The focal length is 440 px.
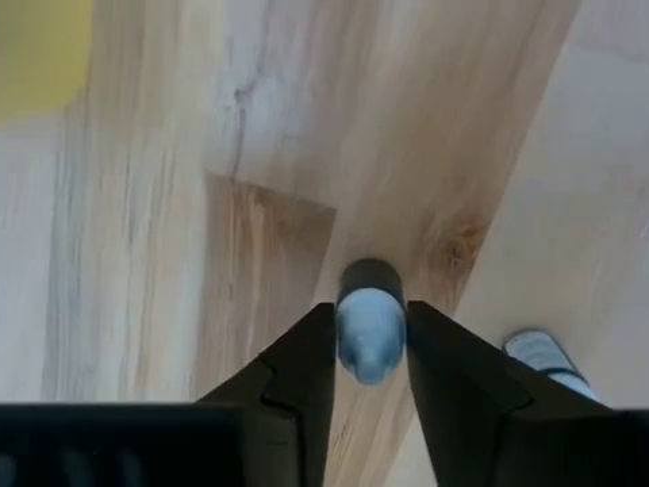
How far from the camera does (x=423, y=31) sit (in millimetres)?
114

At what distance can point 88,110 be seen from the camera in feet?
0.426

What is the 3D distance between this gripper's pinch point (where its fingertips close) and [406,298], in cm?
3.0

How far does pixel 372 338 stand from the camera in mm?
96

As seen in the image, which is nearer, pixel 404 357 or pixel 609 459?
pixel 609 459

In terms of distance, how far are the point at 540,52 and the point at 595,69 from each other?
15 millimetres

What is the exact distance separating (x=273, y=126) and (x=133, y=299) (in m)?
0.075

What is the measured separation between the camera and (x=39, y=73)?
0.128m

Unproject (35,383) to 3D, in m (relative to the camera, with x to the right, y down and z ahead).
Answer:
(-0.107, 0.052, 0.163)

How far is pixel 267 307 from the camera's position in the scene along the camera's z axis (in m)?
0.143

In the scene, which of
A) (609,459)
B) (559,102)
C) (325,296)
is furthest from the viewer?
(325,296)

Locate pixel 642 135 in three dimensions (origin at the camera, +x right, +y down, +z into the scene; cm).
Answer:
(8.6, -2.9, 11.5)

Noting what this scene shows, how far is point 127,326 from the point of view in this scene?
5.94 inches

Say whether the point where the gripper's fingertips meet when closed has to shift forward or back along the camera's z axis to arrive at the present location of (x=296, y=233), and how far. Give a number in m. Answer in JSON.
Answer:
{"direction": "forward", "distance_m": 0.025}

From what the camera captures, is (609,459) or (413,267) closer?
(609,459)

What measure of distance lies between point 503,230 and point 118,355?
13.5cm

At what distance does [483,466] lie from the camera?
6.3cm

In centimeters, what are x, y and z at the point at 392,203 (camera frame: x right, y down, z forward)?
(2.0, -1.2, 12.8)

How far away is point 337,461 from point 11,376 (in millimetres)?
125

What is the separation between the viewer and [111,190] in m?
0.137

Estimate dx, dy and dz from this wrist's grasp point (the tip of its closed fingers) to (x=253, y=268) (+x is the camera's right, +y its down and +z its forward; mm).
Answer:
(-35, -12, 30)

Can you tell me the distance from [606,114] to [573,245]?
0.037 m

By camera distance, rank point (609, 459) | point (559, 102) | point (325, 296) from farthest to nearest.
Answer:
1. point (325, 296)
2. point (559, 102)
3. point (609, 459)

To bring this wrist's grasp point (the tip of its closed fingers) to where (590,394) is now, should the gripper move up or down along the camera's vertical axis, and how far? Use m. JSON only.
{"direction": "down", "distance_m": 0.018}

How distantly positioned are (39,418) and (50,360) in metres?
0.147

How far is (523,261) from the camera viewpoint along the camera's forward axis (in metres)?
0.129

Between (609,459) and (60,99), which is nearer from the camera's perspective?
(609,459)
